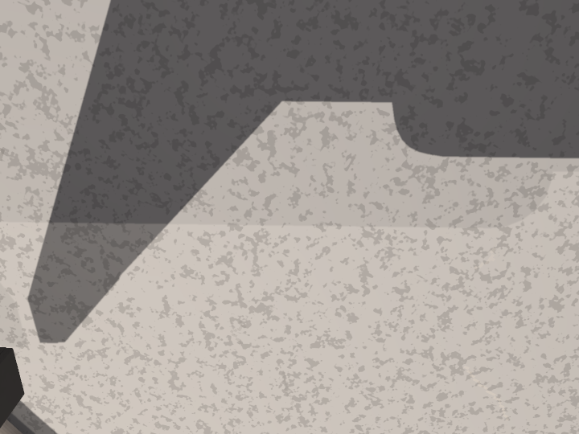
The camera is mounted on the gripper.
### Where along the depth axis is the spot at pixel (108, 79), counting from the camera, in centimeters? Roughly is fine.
About 7 centimeters.

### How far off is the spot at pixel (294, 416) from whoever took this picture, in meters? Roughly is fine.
It's 0.09 meters away.

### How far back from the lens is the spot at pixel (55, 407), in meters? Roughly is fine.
Close to 0.10 meters.

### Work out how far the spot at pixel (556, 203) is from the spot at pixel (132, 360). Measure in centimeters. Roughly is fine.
Around 7 centimeters, point to point.

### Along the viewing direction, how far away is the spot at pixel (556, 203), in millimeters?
Roughly 77 millimeters from the viewpoint.

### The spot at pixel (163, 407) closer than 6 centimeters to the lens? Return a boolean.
False

